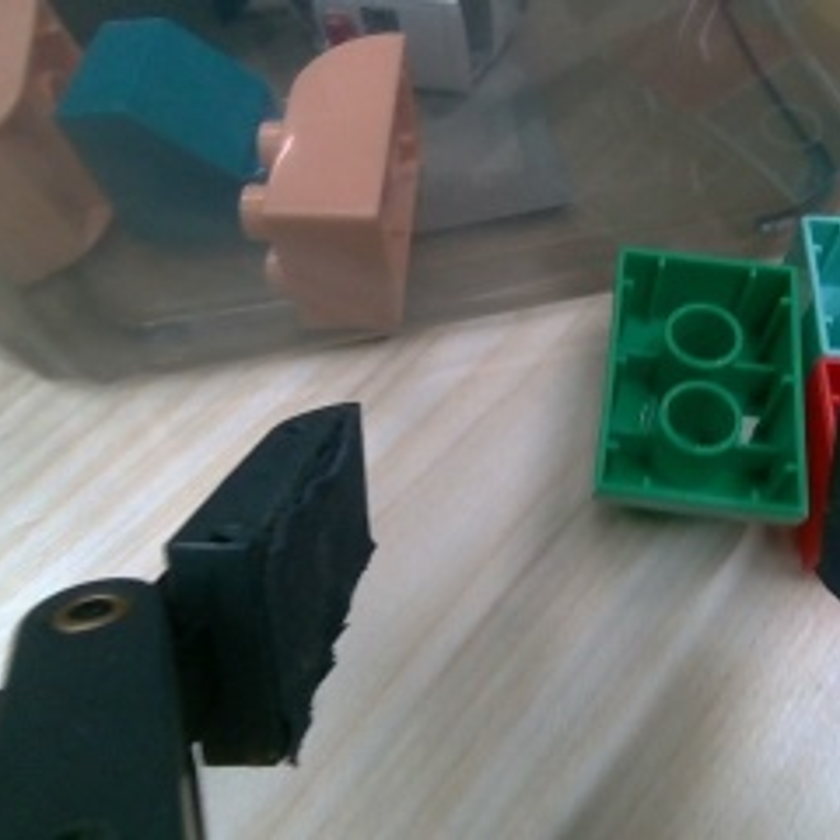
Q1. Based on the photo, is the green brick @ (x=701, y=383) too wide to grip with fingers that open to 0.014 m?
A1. yep

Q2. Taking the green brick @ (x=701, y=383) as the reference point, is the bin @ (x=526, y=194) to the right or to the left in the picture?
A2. left

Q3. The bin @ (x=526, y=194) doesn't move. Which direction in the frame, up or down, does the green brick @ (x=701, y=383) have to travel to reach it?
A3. up

